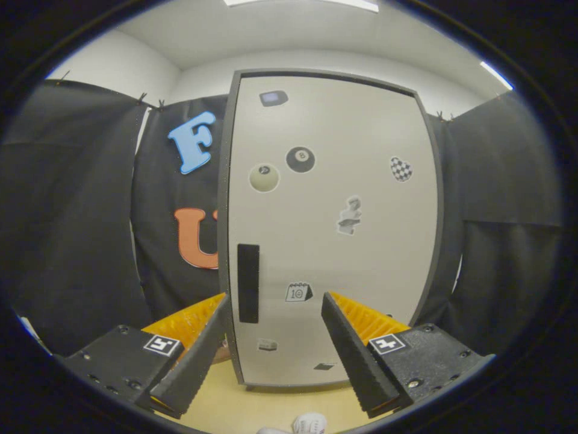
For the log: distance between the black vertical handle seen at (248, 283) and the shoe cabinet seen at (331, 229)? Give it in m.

0.156 metres

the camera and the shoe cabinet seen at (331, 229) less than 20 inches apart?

Yes

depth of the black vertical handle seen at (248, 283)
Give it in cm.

28.1 centimetres

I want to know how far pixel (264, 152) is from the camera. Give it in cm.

27.5 centimetres

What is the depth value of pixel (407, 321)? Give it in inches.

11.6 inches

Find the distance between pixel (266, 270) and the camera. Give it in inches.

11.1 inches

